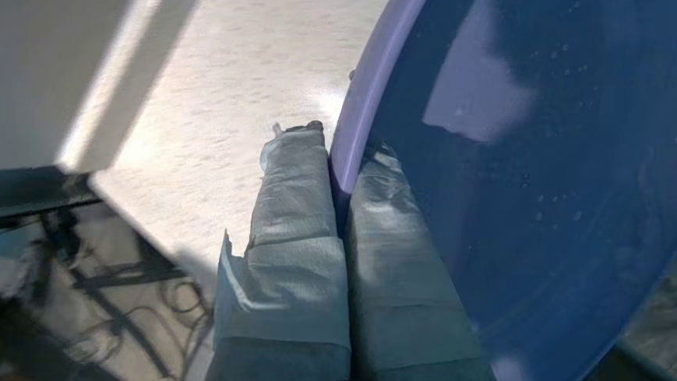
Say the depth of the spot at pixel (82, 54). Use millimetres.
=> Looks like 310 mm.
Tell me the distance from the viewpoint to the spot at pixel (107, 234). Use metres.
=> 1.345 m from the camera.
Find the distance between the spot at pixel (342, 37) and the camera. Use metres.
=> I'd say 0.323 m.
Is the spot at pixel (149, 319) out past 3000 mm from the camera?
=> Nope.
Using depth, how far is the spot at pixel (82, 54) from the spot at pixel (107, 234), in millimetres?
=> That's roughly 1158 mm.
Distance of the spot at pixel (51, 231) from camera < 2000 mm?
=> Yep.
